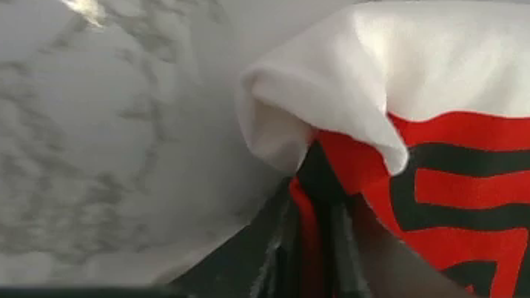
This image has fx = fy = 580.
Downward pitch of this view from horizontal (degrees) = 49
